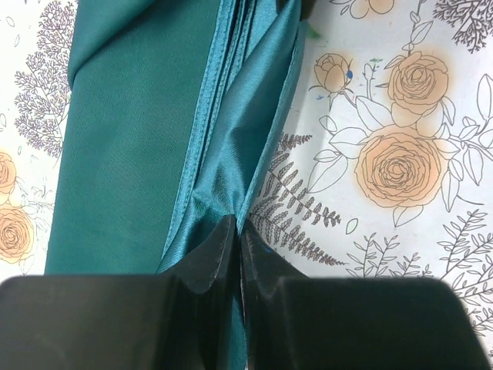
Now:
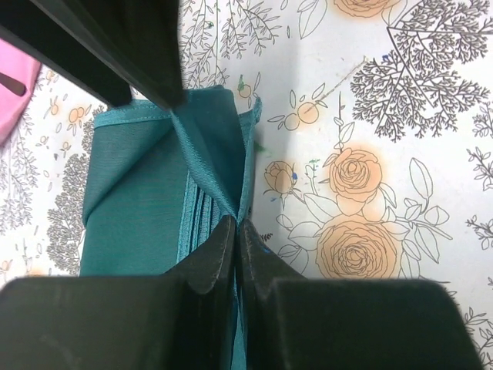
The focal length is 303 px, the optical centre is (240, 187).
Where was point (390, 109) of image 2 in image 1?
[478, 12]
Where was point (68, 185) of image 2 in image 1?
[45, 42]
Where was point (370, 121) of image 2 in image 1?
[451, 23]
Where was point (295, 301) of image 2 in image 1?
on the gripper
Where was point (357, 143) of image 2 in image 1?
[429, 47]
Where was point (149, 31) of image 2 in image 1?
moved
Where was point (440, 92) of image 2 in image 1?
out of view
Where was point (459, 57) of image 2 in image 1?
out of view
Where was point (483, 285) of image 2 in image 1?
out of view
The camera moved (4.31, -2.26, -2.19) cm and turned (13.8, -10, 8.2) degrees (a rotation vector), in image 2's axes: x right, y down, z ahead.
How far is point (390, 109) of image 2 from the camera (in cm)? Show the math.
In image 1: (478, 12)
Lens distortion: small
Without the rotation = (478, 12) rotated by (-13.8, 10, -8.2) degrees = (514, 45)
Disparity in x = 514 - 390 = 124 px
Pixels from centre = 514 - 240 = 274 px
Depth = (focal length × move right - pixels from centre × move ahead) / disparity = (303 × 4.31 - 274 × (-2.19)) / 124 = (1305.93 - (-600.06)) / 124 = 1905.99 / 124 = 15.4 cm
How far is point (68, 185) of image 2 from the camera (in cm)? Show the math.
In image 1: (45, 42)
Lens distortion: small
Without the rotation = (45, 42) rotated by (-13.8, 10, -8.2) degrees = (112, 153)
Disparity in x = 112 - 68 = 44 px
Pixels from centre = 112 - 240 = -128 px
Depth = (focal length × move right - pixels from centre × move ahead) / disparity = (303 × 4.31 - (-128) × (-2.19)) / 44 = (1305.93 - 280.32) / 44 = 1025.61 / 44 = 23.3 cm
